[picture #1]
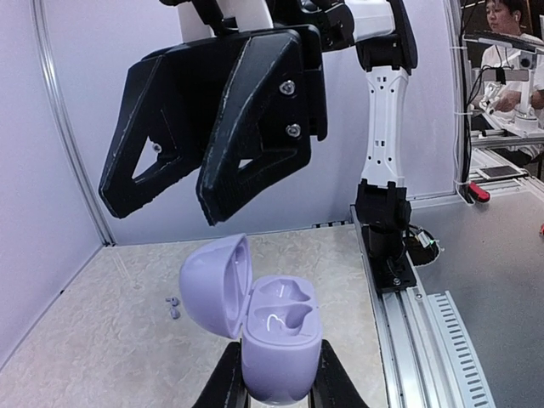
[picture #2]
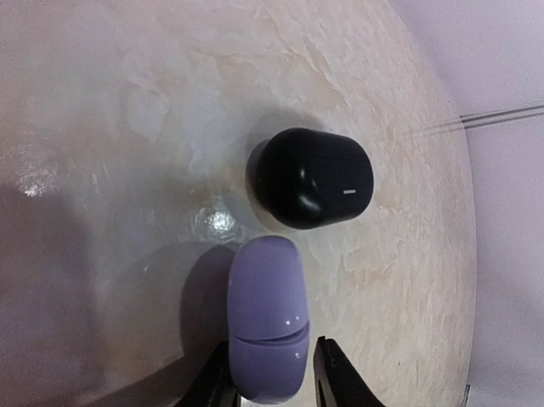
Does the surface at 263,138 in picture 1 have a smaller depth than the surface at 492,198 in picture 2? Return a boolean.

True

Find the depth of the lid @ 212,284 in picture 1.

0.075 m

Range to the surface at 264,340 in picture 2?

0.071 m

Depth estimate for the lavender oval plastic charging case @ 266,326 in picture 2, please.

0.072 m

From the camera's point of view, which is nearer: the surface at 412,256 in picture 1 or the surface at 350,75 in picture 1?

The surface at 412,256 in picture 1

